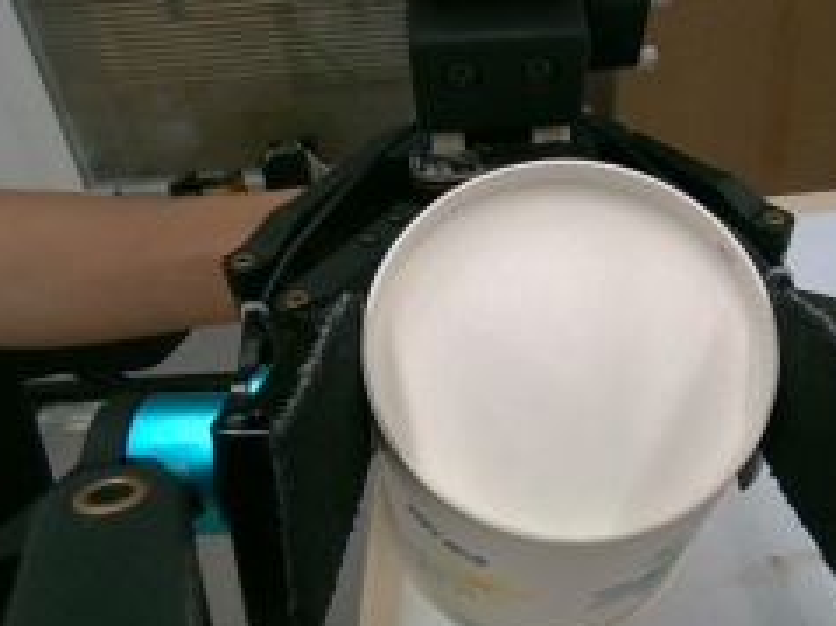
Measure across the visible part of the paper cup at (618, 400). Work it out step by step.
Real span ≈ 5.2 cm
Edge pixels: (372, 400), (771, 400)
Span in the image = 771 - 372 = 399 px
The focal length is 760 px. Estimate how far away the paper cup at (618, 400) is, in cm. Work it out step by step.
Distance from the camera = focal length * real span / span in the image = 760 * 5.2 / 399 = 9.9 cm
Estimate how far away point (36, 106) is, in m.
1.743
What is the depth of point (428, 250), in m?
0.111
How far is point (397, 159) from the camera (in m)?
0.203
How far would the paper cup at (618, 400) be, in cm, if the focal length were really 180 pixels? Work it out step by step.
Distance from the camera = focal length * real span / span in the image = 180 * 5.2 / 399 = 2.3 cm
